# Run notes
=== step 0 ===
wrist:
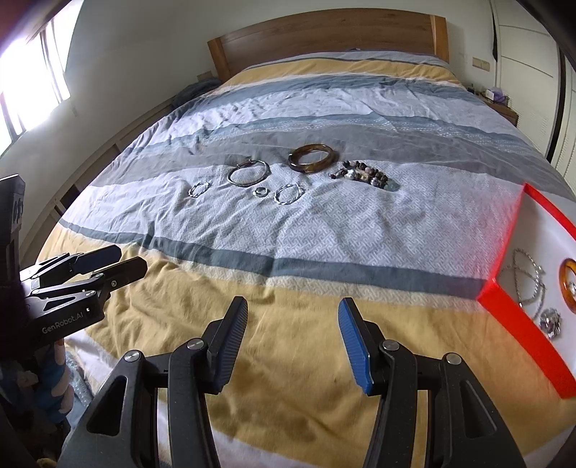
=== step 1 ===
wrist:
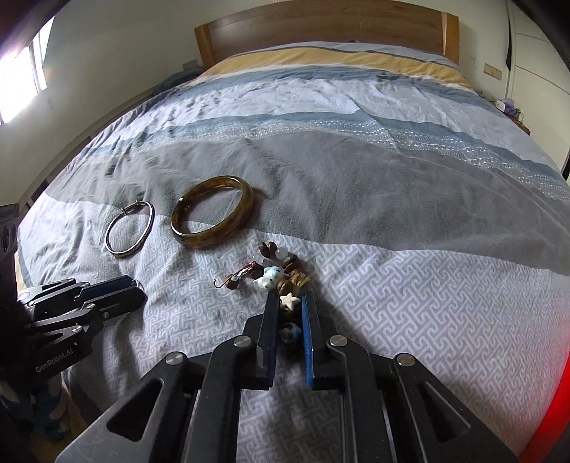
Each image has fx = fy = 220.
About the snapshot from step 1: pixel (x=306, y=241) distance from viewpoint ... 134 mm
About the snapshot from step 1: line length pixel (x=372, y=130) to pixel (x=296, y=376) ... 267 mm
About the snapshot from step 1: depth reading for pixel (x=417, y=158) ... 180 mm
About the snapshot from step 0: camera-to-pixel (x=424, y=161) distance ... 278 mm
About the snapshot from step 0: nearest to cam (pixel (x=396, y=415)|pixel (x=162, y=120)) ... pixel (x=396, y=415)
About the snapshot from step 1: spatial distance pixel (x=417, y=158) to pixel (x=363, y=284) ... 154 mm
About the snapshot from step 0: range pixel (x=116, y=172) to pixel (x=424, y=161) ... 940 mm
